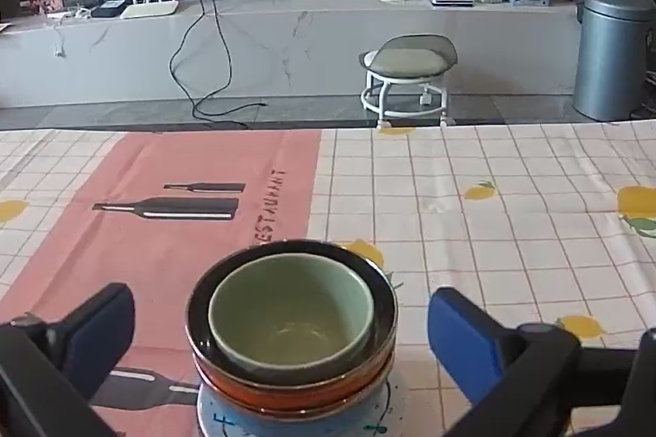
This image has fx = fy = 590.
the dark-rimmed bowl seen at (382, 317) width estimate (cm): 12.5
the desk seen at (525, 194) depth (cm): 64.3
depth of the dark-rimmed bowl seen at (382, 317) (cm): 33.8
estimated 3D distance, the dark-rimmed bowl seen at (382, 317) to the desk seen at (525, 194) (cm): 38.1
